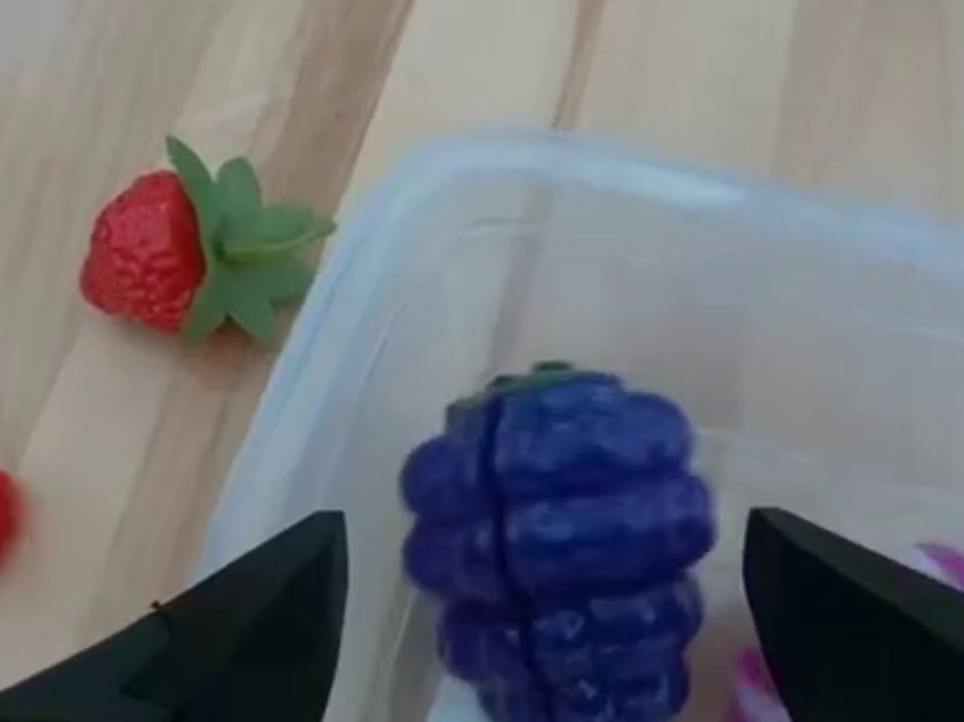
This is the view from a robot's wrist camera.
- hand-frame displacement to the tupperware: right: 8.9cm, then up: 0.2cm, then forward: 5.9cm
